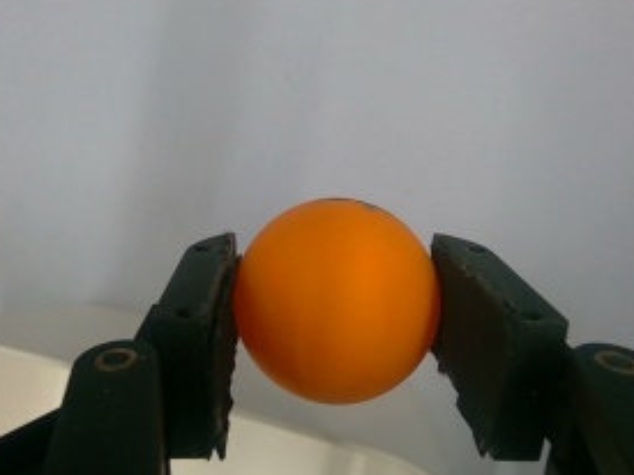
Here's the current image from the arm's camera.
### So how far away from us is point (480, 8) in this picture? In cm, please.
30.3 centimetres

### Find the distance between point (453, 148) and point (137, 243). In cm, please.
21.1 centimetres

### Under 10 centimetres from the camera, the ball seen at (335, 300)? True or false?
True

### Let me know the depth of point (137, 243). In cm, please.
32.9 centimetres

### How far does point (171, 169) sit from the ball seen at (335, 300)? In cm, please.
27.5 centimetres

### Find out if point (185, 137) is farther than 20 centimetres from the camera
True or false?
True

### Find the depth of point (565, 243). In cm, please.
29.3 centimetres

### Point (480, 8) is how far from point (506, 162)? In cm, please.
9.4 centimetres

